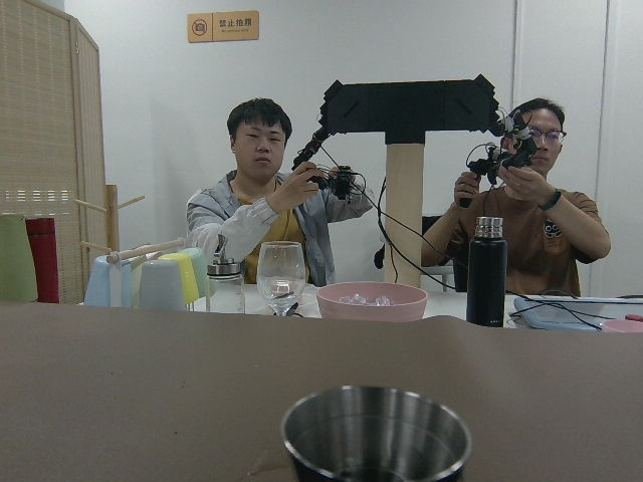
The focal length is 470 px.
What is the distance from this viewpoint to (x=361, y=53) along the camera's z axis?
2423 mm

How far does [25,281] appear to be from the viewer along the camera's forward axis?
0.80m

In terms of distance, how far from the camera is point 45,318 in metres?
0.63

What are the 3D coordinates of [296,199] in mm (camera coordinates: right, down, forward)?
(-68, -120, 1261)

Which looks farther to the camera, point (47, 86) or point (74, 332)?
point (47, 86)

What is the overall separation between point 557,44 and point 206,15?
1.80 meters

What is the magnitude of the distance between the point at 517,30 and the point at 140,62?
198.1 centimetres

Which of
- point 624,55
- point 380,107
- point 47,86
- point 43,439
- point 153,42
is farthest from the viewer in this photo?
point 153,42

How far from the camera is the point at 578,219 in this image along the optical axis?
4.319 feet

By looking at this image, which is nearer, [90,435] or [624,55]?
[90,435]

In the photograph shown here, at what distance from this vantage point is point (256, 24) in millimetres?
2458

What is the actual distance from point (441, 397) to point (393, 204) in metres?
0.83

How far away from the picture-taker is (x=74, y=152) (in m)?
1.84

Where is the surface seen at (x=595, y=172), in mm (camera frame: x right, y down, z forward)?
(1364, -357, 2328)

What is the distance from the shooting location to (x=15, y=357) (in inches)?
19.12

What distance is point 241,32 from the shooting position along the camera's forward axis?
2.47m

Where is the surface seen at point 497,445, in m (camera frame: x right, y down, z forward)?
(0.122, 0.140, 0.323)

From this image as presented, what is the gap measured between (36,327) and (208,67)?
7.265ft

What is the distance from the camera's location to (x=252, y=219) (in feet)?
4.11

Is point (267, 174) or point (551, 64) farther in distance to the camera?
point (551, 64)

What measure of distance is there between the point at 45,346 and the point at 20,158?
1.35 metres

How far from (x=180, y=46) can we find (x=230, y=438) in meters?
2.59

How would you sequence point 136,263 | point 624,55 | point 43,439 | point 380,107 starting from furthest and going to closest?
point 624,55
point 380,107
point 136,263
point 43,439
